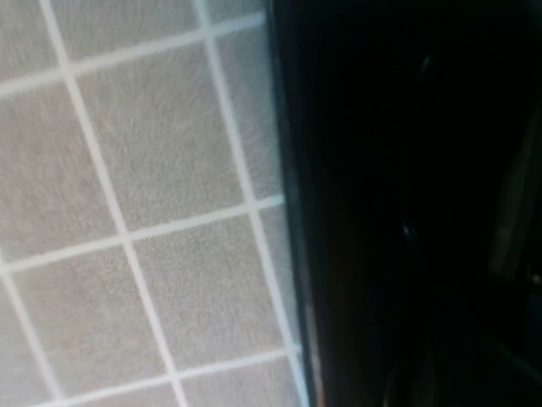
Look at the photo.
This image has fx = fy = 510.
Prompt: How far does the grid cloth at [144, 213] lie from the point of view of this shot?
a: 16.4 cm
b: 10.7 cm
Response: a

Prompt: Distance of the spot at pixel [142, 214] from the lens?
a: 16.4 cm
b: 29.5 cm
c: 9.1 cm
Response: a

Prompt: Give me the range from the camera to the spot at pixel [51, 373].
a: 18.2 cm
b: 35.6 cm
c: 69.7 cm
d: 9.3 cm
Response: a

